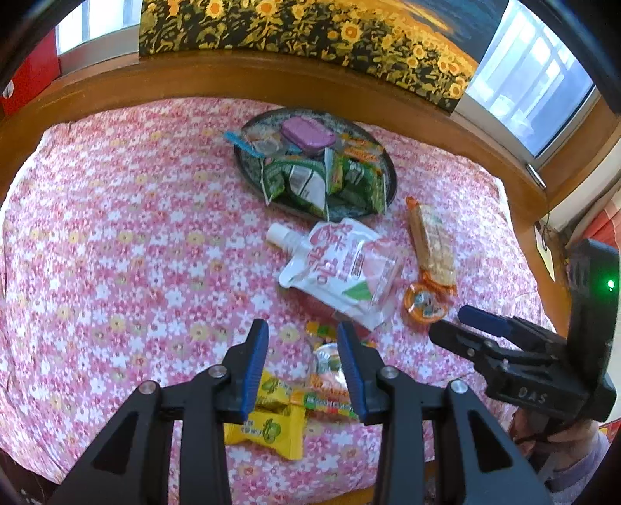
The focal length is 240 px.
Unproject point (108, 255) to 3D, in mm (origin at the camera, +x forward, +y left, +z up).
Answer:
(138, 148, 7)

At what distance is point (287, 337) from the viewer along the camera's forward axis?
15.3cm

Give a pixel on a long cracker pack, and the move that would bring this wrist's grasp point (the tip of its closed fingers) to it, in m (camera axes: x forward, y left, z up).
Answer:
[433, 241], offset (0.072, -0.128, 0.057)

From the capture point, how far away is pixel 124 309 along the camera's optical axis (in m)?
0.13

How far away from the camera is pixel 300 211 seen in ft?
0.61

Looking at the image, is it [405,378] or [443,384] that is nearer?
[405,378]

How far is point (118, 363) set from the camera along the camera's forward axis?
0.361 feet

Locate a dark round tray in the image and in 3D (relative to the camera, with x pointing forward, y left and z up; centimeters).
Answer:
(248,171), at (20.2, 4.8, 8.6)

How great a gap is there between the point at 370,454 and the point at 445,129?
41.7 cm

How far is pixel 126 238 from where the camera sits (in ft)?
0.49

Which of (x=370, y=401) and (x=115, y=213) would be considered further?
(x=115, y=213)

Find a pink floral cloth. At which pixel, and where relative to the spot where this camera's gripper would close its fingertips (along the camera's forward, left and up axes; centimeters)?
(116, 253), offset (1.1, 14.1, 4.4)

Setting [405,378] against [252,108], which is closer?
[405,378]

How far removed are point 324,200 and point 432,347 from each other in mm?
160

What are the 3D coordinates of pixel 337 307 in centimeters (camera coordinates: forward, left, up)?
(14.0, -2.2, -2.6)

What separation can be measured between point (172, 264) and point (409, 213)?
9.00 inches

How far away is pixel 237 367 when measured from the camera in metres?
0.08

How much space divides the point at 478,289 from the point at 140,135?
430 mm

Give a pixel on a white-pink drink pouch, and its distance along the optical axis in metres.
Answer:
(342, 267), 0.149 metres

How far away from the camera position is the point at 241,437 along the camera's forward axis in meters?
0.10

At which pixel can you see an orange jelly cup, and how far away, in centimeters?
(425, 303), 18.1 centimeters

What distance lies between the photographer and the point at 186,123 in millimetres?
208

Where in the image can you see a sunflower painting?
(310, 30)
